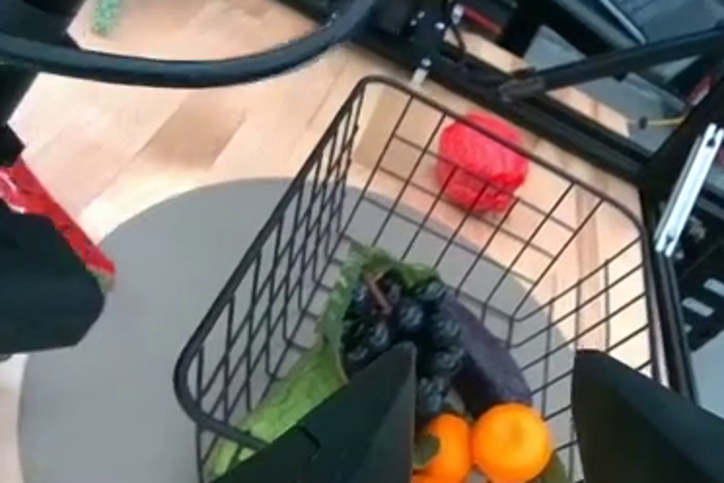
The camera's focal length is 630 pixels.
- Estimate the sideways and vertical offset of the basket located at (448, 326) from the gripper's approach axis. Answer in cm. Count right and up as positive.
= [-0.3, -8.6]
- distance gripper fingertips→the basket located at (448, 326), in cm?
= 22.9
